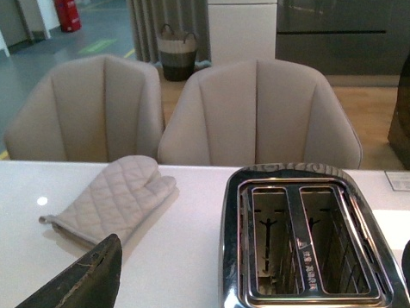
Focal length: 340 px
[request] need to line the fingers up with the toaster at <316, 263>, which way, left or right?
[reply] right
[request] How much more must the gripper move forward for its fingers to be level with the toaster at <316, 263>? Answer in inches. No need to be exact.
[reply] 5 inches
